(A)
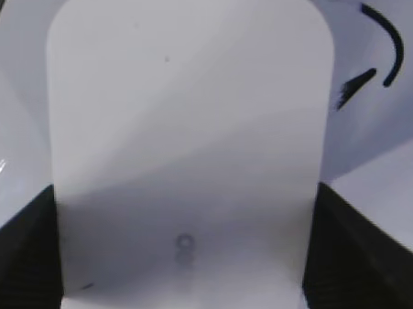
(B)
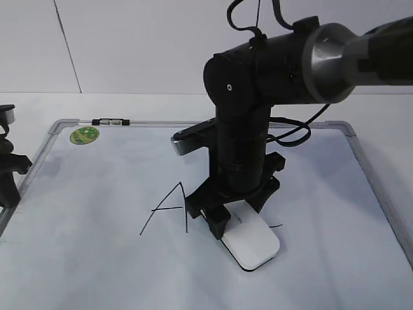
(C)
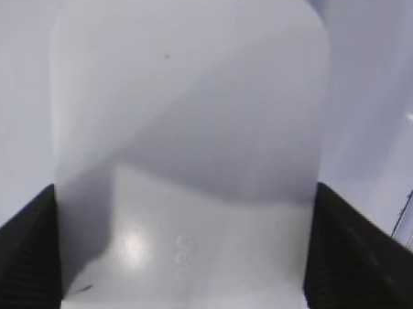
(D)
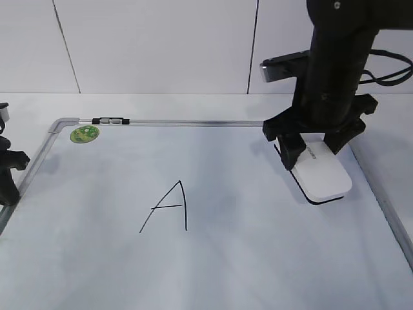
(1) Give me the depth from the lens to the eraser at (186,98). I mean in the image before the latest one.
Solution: 101 mm.
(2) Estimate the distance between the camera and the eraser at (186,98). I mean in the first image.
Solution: 99 mm.
